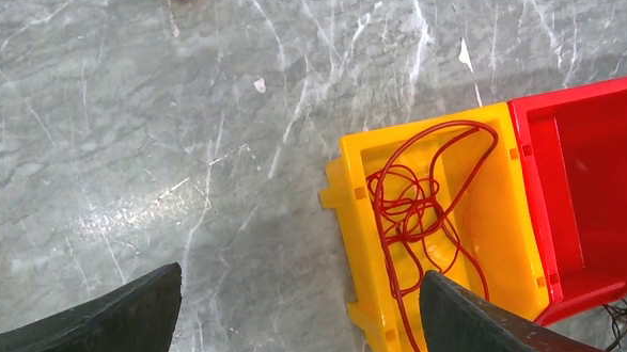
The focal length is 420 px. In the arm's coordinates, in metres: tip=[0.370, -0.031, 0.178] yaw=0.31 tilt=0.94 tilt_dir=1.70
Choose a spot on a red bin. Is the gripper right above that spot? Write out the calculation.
Red bin: pixel (590, 182)
Going straight down, the gripper lands at: (255, 258)
Error right in the image ≈ 0.281 m
Error up in the image ≈ 0.065 m
Image right, in the arm's axes = (cos(yaw), sin(yaw)) = (cos(0.31), sin(0.31)) = (0.952, 0.305)
Image up, in the arm's axes = (-sin(yaw), cos(yaw)) = (-0.305, 0.952)
Move = error right * image right + error up * image up = 0.281 * (0.952, 0.305) + 0.065 * (-0.305, 0.952) = (0.248, 0.148) m
Target = tip + move = (0.370, -0.031) + (0.248, 0.148) = (0.618, 0.117) m
Length of the move = sqrt(0.248^2 + 0.148^2) = 0.289 m
Lined up (within 0.02 m)? 0.289 >= 0.02, so no
